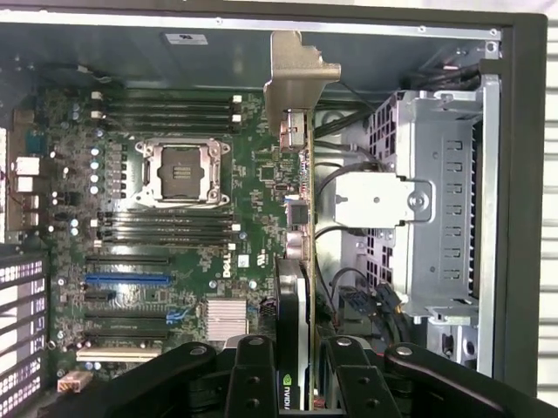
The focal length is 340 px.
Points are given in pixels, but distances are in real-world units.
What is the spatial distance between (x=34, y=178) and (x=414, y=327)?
0.394 m

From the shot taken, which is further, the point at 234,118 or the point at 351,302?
the point at 234,118

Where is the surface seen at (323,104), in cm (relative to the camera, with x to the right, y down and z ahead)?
(5.1, -12.4, 39.0)

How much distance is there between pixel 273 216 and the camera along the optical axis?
1.235 feet

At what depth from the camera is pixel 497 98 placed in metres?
0.234

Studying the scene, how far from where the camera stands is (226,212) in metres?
0.374

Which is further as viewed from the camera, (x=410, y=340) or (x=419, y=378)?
(x=410, y=340)

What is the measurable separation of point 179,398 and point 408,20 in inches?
10.08

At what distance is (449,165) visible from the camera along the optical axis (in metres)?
0.300

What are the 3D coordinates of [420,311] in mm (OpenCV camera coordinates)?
(105, 73, 252)

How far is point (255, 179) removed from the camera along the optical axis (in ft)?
1.232

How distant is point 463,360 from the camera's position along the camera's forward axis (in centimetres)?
27.1

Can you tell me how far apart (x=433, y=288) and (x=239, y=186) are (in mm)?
216

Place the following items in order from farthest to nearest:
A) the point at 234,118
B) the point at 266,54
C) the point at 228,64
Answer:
the point at 234,118
the point at 228,64
the point at 266,54

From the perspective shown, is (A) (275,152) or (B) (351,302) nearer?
(B) (351,302)

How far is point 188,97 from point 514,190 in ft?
1.030

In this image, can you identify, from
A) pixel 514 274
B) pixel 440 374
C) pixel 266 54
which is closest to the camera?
pixel 440 374

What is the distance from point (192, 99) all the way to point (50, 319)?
0.287 m

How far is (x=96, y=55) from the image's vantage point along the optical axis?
29.3cm

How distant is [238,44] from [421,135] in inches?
6.75

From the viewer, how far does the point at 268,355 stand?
0.097 meters

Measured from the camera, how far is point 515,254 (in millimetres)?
233

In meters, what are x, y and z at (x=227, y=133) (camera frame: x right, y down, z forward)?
(-0.055, -0.086, 0.372)
